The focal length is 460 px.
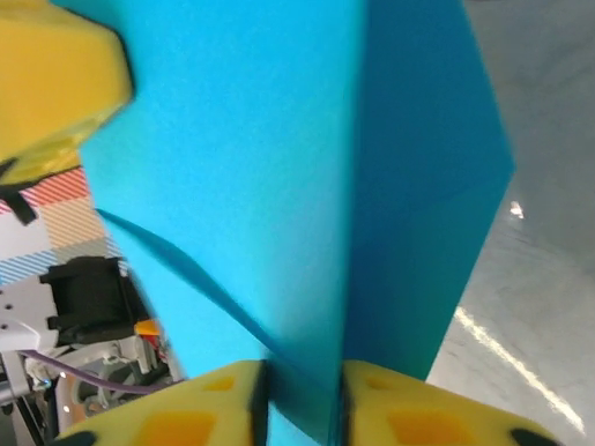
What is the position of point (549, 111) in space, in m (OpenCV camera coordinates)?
(0.053, -0.023, 0.095)

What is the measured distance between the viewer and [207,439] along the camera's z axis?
0.063m

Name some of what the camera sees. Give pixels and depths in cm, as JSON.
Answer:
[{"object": "creased paper", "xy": [276, 141], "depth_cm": 7.7}]

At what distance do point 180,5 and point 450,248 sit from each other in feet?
0.248

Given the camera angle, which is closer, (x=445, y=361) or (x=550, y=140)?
(x=550, y=140)

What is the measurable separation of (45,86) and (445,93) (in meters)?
0.085

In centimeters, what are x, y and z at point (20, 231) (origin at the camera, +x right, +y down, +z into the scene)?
(-43.5, 1.3, 70.2)

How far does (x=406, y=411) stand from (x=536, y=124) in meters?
0.068

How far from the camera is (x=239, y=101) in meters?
0.080

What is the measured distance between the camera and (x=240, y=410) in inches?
2.72

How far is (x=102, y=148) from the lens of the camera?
12.4 cm

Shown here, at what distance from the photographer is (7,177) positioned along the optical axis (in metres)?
0.119

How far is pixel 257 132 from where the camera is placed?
0.261 feet

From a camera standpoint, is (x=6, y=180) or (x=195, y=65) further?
(x=6, y=180)

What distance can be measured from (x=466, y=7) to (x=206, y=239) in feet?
0.269

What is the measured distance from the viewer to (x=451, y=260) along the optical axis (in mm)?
104

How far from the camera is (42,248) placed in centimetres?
73.3

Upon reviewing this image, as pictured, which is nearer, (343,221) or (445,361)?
(343,221)
